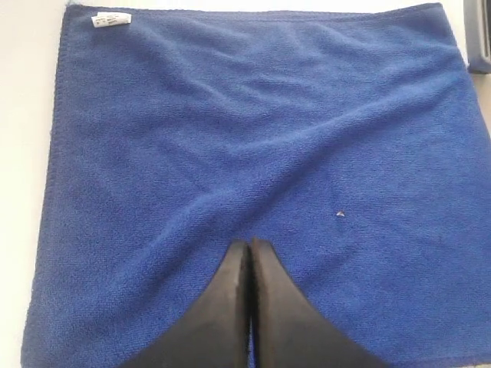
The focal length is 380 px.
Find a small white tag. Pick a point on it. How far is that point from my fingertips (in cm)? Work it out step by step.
Where the fingertips would meet: pixel (249, 267), depth ≈ 12.0 cm
Small white tag: pixel (110, 19), depth ≈ 32.4 cm
Ahead = object depth − fingertip depth = 32.4 − 12.0 = 20.4 cm
Right of the fingertips ≈ -11.6 cm
Down from the fingertips ≈ -15.8 cm
Total distance = √(ahead² + right² + down²) = √(20.4² + (-11.6)² + (-15.8)²) = 28.3 cm
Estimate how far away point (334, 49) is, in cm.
32.0
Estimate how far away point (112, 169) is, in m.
0.27
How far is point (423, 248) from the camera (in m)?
0.26
